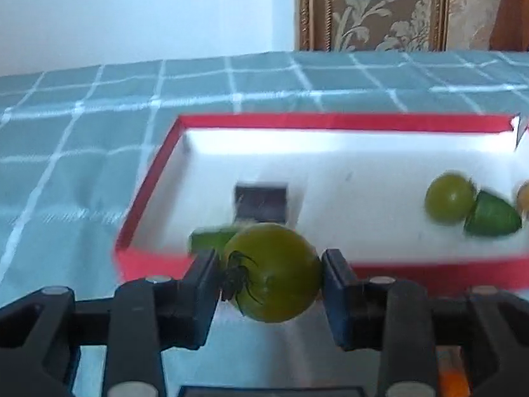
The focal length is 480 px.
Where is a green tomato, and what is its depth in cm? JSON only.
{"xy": [272, 270], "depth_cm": 13.2}
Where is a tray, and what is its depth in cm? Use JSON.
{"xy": [357, 175], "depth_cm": 36.4}
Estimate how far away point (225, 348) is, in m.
0.219
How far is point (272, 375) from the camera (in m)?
0.204
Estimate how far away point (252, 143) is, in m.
0.398
